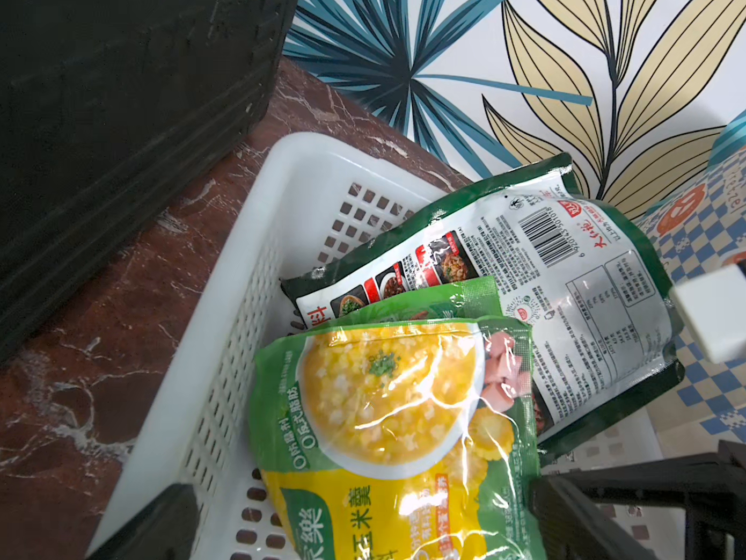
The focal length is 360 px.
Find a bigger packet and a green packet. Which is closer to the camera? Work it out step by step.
Bigger packet: pixel (573, 262), depth ~ 21.1 cm
Green packet: pixel (394, 426), depth ~ 17.4 cm
Compare the depths: 17.4 < 21.1
Closer: green packet
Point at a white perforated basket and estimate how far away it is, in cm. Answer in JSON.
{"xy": [326, 197], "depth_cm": 23.5}
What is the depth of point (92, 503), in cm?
17.4
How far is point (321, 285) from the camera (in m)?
0.218
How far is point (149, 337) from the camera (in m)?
0.221
